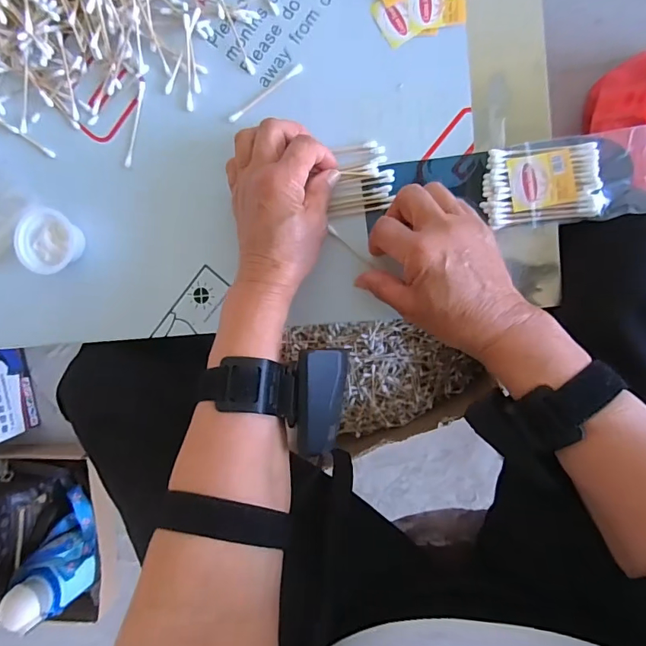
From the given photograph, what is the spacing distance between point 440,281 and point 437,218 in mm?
44

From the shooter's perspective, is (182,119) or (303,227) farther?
(182,119)

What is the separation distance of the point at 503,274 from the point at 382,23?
22.1 centimetres

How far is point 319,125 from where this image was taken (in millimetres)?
359

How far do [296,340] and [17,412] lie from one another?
579mm

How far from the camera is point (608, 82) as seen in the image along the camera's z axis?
67.2 cm

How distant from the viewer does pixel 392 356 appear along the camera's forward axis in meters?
0.732

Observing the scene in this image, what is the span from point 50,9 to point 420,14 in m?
0.295

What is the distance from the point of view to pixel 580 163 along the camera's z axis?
31.9 centimetres

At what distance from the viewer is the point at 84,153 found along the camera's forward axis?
1.287 feet

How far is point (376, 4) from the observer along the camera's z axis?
340 mm

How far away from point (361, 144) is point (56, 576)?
0.890 m

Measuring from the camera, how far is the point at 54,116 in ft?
1.274

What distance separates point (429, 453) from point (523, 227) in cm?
58.7

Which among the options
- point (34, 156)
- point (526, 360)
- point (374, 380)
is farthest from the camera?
point (374, 380)

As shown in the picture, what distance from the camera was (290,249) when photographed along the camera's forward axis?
1.034 feet

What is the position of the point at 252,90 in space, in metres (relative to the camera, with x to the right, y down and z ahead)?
(-0.059, -0.194, 0.363)

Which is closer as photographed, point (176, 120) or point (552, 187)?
point (552, 187)

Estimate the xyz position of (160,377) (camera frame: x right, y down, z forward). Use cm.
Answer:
(-15.3, 5.1, 43.3)

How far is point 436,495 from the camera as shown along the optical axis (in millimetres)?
836

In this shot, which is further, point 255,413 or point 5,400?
point 5,400

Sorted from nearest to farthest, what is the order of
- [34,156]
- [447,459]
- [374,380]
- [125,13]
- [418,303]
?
[418,303] → [125,13] → [34,156] → [374,380] → [447,459]

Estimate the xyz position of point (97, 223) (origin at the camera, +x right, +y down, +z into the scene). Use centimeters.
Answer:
(-20.8, -9.3, 41.2)
